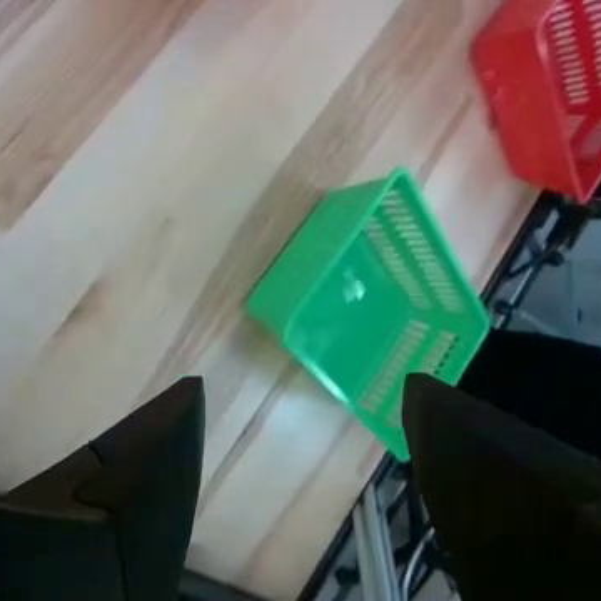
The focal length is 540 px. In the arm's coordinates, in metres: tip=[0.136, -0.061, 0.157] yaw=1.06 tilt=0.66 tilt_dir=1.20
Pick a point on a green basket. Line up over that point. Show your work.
Green basket: at (366, 299)
Spot straight below the gripper: (45, 272)
Gap right in the image ≈ 0.208 m
Gap up in the image ≈ -0.045 m
Image right, in the arm's axes = (cos(yaw), sin(yaw)) = (cos(1.06), sin(1.06)) = (0.489, 0.872)
Image up, in the arm's axes = (-sin(yaw), cos(yaw)) = (-0.872, 0.489)
Move = gap right × image right + gap up × image up = 0.208 × (0.489, 0.872) + (-0.045) × (-0.872, 0.489) = (0.141, 0.159) m
New position = tip + move = (0.136, -0.061) + (0.141, 0.159) = (0.277, 0.098) m
Distance to move = √(0.141² + 0.159²) = 0.213 m
Lined up to begin with (within 0.02 m)? 0.213 ≥ 0.02, so no
